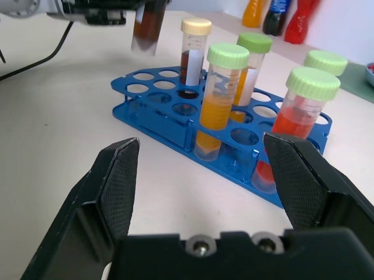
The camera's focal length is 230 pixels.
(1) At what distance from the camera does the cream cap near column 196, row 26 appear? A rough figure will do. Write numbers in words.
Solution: two hundred forty-six millimetres
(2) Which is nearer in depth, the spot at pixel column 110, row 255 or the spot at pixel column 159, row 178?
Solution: the spot at pixel column 110, row 255
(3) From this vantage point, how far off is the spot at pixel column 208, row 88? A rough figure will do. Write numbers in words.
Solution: two hundred two millimetres
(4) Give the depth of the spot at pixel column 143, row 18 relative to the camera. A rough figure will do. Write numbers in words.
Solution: two hundred twenty millimetres
